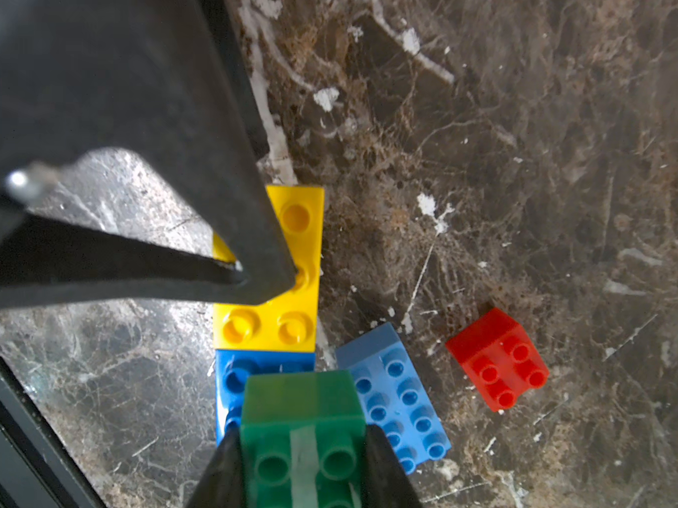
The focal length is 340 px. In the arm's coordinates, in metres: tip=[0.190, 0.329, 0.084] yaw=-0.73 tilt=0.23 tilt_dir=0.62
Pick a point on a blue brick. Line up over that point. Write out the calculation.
Blue brick: at (395, 403)
Where the gripper would land: (305, 447)
Error right in the image ~ 0.047 m
Error up in the image ~ -0.028 m (as if seen from straight overhead; perspective puts the point's pixel above the landing spot)
Image right, in the arm's axes = (cos(yaw), sin(yaw)) = (cos(-0.73), sin(-0.73)) = (0.745, -0.667)
Image up, in the arm's axes = (-sin(yaw), cos(yaw)) = (0.667, 0.745)
Move = error right * image right + error up * image up = 0.047 * (0.745, -0.667) + (-0.028) * (0.667, 0.745) = (0.016, -0.052) m
New position = tip + move = (0.190, 0.329) + (0.016, -0.052) = (0.206, 0.277) m
Length of the move = sqrt(0.016**2 + (-0.052)**2) = 0.054 m
Lined up already (within 0.02 m)? 0.054 >= 0.02, so no
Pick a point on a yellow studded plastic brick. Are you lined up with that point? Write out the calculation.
Yellow studded plastic brick: at (273, 326)
Where the gripper would land: (305, 447)
Error right in the image ~ -0.009 m
Error up in the image ~ 0.028 m
Image right, in the arm's axes = (cos(yaw), sin(yaw)) = (cos(-0.73), sin(-0.73)) = (0.745, -0.667)
Image up, in the arm's axes = (-sin(yaw), cos(yaw)) = (0.667, 0.745)
Move = error right * image right + error up * image up = -0.009 * (0.745, -0.667) + 0.028 * (0.667, 0.745) = (0.012, 0.027) m
New position = tip + move = (0.190, 0.329) + (0.012, 0.027) = (0.202, 0.356) m
Length of the move = sqrt(0.012**2 + 0.027**2) = 0.030 m
Lined up (within 0.02 m)? 0.030 >= 0.02, so no
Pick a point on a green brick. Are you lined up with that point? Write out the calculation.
Green brick: at (302, 415)
Where the gripper would land: (305, 447)
Error right in the image ~ -0.001 m
Error up in the image ~ 0.015 m
Image right, in the arm's axes = (cos(yaw), sin(yaw)) = (cos(-0.73), sin(-0.73)) = (0.745, -0.667)
Image up, in the arm's axes = (-sin(yaw), cos(yaw)) = (0.667, 0.745)
Move = error right * image right + error up * image up = -0.001 * (0.745, -0.667) + 0.015 * (0.667, 0.745) = (0.009, 0.012) m
New position = tip + move = (0.190, 0.329) + (0.009, 0.012) = (0.199, 0.341) m
Length of the move = sqrt(0.009**2 + 0.012**2) = 0.015 m
Lined up (within 0.02 m)? 0.015 < 0.02, so yes
